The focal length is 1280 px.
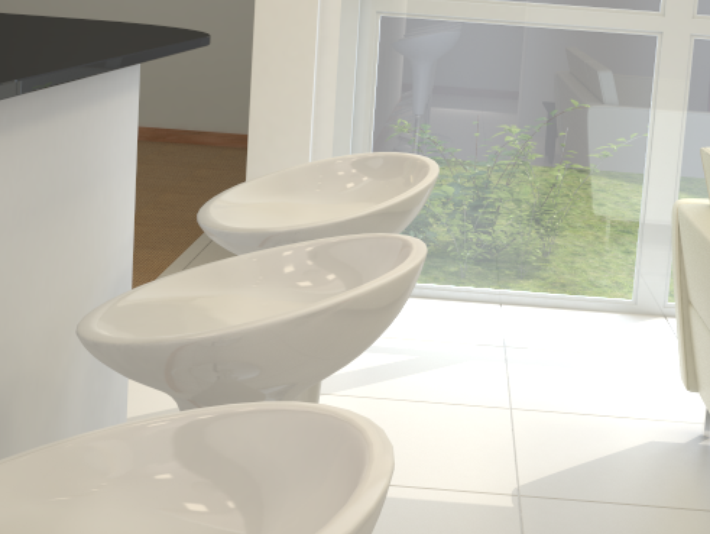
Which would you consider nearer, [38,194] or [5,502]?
[5,502]

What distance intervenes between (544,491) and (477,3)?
93.4 inches

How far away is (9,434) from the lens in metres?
1.90

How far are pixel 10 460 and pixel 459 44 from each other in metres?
4.29

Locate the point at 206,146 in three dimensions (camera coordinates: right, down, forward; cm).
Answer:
(-109, -89, 945)

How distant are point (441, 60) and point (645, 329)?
1.39 metres

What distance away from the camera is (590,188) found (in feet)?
17.5

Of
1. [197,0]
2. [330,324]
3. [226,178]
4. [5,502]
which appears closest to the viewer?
[5,502]

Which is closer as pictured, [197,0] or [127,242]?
[127,242]

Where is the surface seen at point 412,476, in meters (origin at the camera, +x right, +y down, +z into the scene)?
(0.16, 0.57, 3.57)

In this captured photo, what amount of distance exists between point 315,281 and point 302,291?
0.08ft

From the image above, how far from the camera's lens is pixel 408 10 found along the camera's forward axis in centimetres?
521

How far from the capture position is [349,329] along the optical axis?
1518 millimetres

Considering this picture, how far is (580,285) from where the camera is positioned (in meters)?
5.42

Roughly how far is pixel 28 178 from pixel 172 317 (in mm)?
336

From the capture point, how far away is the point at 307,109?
5.19 meters

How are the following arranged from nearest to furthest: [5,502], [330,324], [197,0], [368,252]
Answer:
[5,502] < [330,324] < [368,252] < [197,0]

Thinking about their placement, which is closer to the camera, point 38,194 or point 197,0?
point 38,194

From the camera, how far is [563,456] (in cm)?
377

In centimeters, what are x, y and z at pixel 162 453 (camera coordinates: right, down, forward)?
(-17, 16, 116)

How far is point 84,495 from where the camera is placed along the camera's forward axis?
1139mm

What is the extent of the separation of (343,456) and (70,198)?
1.18 m

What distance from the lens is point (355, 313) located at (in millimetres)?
1505
